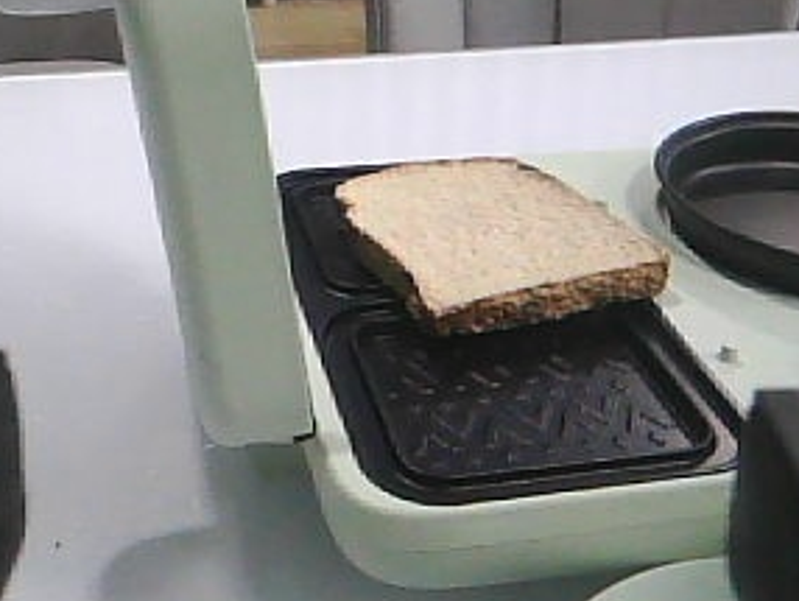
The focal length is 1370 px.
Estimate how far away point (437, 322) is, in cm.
49.7
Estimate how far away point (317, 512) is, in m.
0.502
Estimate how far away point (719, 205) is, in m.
0.632
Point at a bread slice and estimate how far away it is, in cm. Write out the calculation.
Position in the image: (490, 244)
Edge pixels: (364, 261), (617, 218)
Span in the image = sqrt((617 - 364)**2 + (261 - 218)**2) = 257 px
Actual span ~ 10.8 cm
Distance from the camera = focal length * actual span / span in the image = 1370 * 10.8 / 257 = 57.6 cm
